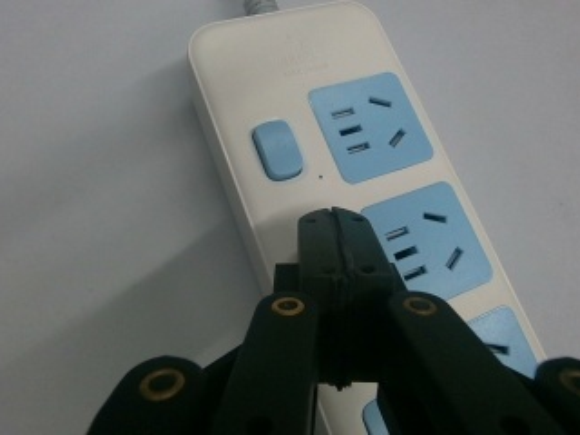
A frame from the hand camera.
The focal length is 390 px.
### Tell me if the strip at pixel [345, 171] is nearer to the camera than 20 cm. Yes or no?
yes

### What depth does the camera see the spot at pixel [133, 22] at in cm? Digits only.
15.6

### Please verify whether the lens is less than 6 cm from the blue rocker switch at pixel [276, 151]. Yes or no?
no

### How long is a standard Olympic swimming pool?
50 metres

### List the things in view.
Power strip, cord, black gripper, pale surface

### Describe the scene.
A white power strip with blue socket panels and a blue switch lies diagonally on a plain, pale grey surface. A black gripper with brass-coloured rings at its joints reaches in from the bottom, its closed fingers in front of the strip. The light is dim, with soft shadows to the left.

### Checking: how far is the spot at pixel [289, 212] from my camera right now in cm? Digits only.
11.6

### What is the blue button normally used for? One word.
Switching

